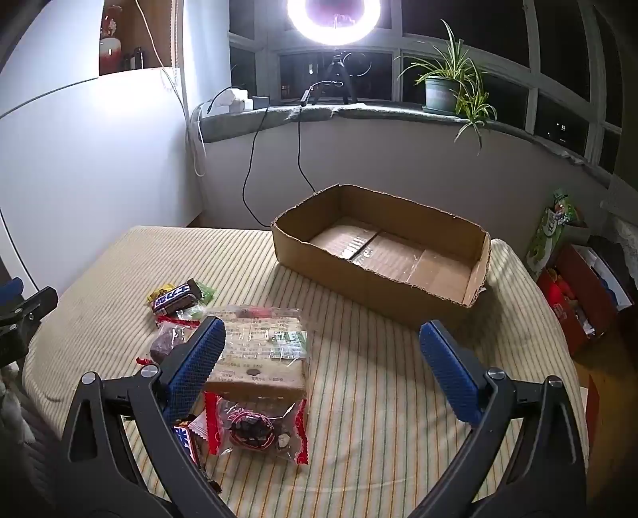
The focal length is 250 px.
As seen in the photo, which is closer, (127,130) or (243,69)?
(127,130)

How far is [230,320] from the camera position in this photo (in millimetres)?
235

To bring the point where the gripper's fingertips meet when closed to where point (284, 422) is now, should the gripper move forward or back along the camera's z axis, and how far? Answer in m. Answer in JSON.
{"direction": "forward", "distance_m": 0.022}

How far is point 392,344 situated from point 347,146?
0.522 m

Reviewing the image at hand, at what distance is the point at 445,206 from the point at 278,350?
0.633m

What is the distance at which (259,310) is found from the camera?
0.256 meters

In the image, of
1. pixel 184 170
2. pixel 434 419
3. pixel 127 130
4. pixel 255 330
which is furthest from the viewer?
pixel 184 170

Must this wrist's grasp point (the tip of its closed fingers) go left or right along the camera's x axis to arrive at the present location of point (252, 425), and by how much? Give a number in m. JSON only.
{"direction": "left", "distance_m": 0.048}

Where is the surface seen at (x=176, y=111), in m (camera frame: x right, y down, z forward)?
(-0.435, -0.424, 0.560)

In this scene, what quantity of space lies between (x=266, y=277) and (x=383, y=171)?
45.9 centimetres

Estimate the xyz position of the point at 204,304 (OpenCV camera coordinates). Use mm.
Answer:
(-148, 67, 283)

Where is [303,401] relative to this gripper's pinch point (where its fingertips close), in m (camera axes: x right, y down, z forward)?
(-0.014, 0.080, 0.036)

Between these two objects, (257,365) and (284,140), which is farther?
(284,140)

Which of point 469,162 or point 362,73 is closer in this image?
point 469,162

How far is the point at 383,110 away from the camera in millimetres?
531

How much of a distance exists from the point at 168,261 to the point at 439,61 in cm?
145.0

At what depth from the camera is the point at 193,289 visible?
28.5 cm

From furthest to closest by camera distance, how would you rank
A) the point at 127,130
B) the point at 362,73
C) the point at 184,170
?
1. the point at 362,73
2. the point at 184,170
3. the point at 127,130

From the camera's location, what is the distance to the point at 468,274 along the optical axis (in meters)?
0.297

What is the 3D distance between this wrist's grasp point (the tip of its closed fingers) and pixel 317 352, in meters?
0.120

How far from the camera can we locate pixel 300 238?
363 mm

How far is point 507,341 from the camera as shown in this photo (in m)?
0.209

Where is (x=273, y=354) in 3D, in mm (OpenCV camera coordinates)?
(-41, 89, 197)

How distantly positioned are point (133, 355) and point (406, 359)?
0.304 meters

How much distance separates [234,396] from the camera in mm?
171

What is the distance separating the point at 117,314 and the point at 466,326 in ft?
1.507

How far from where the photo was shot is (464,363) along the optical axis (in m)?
0.069
